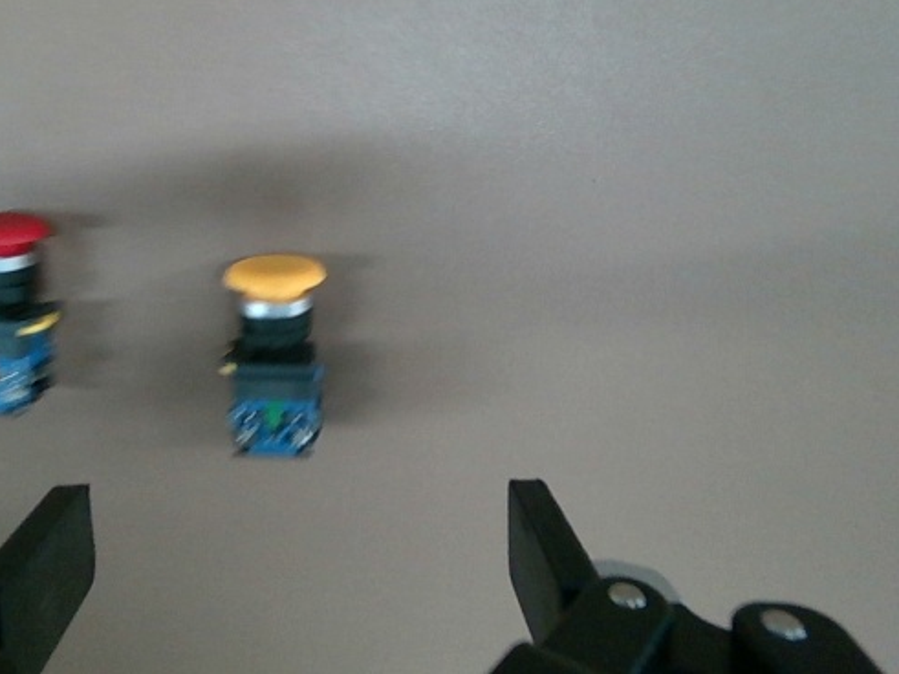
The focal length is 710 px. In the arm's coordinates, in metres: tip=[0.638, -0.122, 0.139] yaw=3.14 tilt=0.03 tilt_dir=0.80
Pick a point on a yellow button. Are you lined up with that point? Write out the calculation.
Yellow button: pixel (273, 345)
Spot straight below the gripper: (326, 327)
Error right in the image ≈ -0.020 m
Error up in the image ≈ 0.000 m
Image right, in the arm's axes = (cos(yaw), sin(yaw)) = (cos(3.14), sin(3.14)) = (-1.000, 0.002)
Image up, in the arm's axes = (-sin(yaw), cos(yaw)) = (-0.002, -1.000)
Move = error right × image right + error up × image up = -0.020 × (-1.000, 0.002) + 0.000 × (-0.002, -1.000) = (0.020, 0.000) m
Goal = tip + move = (0.638, -0.122) + (0.020, 0.000) = (0.658, -0.122) m
Length of the move = √(0.020² + 0.000²) = 0.02000 m
Lined up (within 0.02 m)? 0.02000 ≥ 0.02, so no
